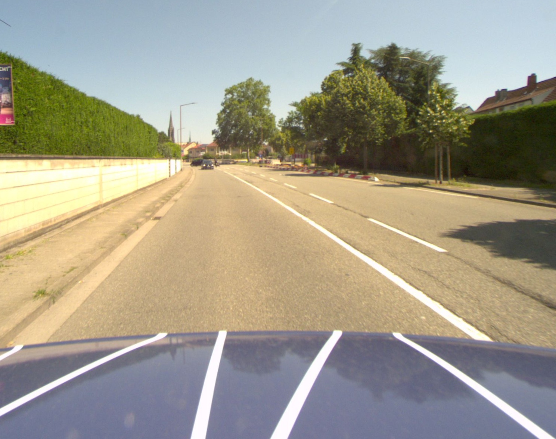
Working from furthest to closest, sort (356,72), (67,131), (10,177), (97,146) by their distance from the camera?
1. (356,72)
2. (97,146)
3. (67,131)
4. (10,177)

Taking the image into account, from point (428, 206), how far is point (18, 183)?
10.1m

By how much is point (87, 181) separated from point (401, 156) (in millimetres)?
28336

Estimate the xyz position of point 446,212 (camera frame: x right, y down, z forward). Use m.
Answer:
(4.10, -0.26, 9.44)

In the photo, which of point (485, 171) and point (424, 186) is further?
point (485, 171)

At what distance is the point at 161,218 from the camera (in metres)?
9.59

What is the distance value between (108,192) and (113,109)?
4503mm

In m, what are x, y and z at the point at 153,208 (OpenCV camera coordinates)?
(-4.12, -0.33, 10.69)

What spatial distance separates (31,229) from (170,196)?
8.29m

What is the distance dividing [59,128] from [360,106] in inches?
915

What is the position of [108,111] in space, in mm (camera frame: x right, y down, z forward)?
(-6661, -4126, 11918)

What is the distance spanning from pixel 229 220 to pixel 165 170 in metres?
15.3

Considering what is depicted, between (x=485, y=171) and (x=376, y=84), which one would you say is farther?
(x=376, y=84)

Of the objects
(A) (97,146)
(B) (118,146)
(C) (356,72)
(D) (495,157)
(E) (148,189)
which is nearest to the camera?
(A) (97,146)

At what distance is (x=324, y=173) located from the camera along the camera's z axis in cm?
2752

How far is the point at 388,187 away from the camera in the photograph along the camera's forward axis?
15.8m

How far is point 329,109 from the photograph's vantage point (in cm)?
2877

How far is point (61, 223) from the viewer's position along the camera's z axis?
22.9 feet

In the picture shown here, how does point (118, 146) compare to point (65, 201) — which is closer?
point (65, 201)

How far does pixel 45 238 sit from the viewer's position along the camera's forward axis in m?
6.32

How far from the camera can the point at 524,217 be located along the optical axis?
876 cm

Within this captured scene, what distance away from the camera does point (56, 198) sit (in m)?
6.62

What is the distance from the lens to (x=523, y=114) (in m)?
17.9
